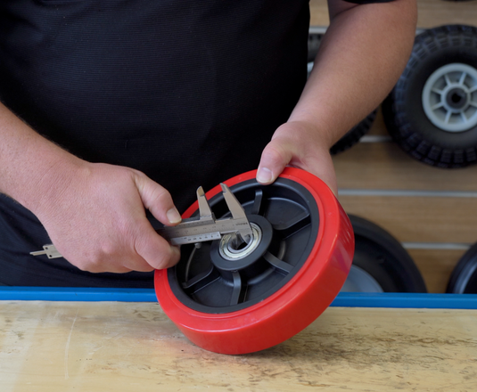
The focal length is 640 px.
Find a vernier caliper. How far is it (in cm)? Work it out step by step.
Position in the image: (194, 224)
Edge pixels: (30, 253), (246, 216)
Size in the image = √((246 − 30)² + (253 − 216)²) = 219 px
True size ≈ 21.5 cm
Depth = focal length × true size / size in the image = 640 × 21.5 / 219 = 62.8 cm
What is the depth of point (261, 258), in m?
0.595
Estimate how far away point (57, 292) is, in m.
0.675
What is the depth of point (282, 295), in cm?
54.3
